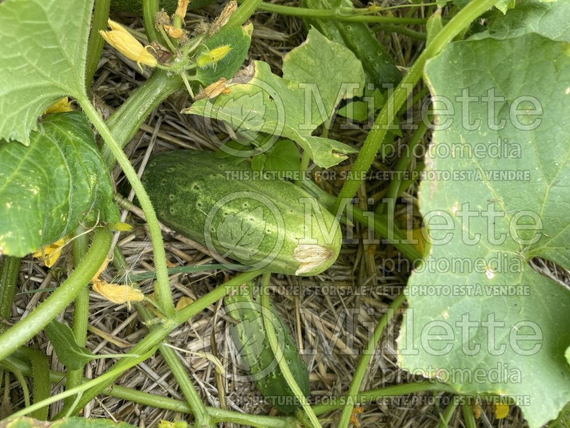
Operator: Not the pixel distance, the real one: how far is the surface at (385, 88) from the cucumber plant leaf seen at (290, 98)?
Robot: 10.7cm
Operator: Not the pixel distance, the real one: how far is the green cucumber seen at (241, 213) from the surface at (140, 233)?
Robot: 9.7cm
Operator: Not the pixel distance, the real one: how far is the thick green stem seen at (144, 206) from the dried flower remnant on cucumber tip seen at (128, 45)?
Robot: 9.5cm
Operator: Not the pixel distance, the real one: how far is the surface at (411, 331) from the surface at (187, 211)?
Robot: 20.1cm
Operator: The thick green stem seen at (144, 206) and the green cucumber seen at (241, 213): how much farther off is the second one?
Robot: 8.8cm
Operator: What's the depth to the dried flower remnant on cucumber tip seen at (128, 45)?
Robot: 49.0cm
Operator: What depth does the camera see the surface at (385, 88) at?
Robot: 63.8cm
